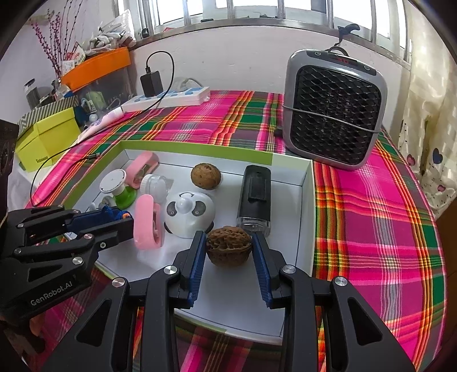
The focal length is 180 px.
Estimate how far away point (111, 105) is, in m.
0.45
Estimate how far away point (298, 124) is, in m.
0.17
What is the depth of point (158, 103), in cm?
36.6
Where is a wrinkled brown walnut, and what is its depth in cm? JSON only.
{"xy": [228, 249], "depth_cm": 10.6}
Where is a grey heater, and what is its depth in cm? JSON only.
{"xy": [334, 108], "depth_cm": 13.8}
